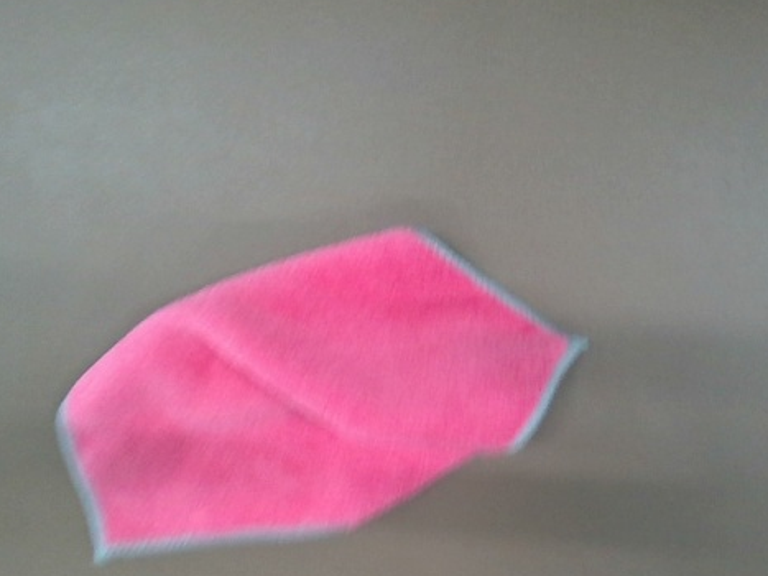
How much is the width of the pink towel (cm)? 14.1
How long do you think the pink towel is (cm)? 25.8
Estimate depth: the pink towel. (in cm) 30.6
